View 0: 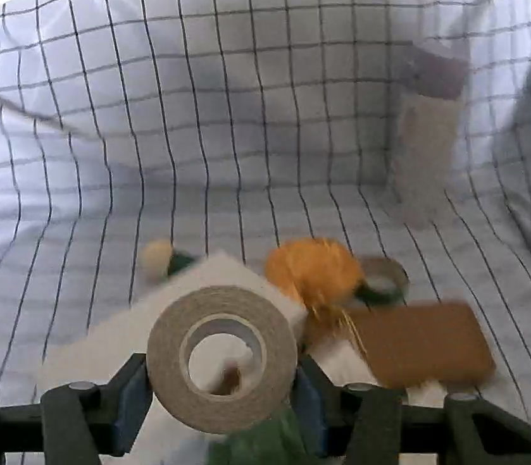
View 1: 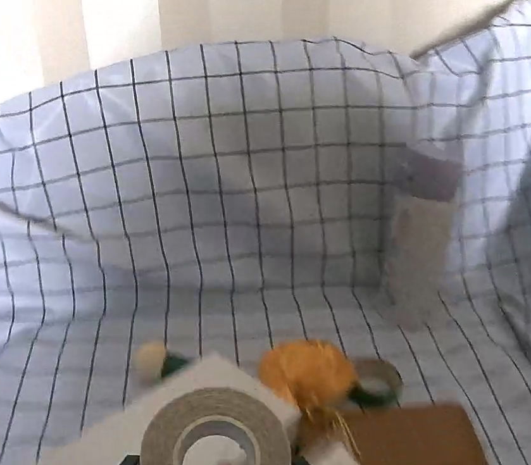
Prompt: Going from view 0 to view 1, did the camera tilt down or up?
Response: up

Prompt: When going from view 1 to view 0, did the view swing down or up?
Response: down

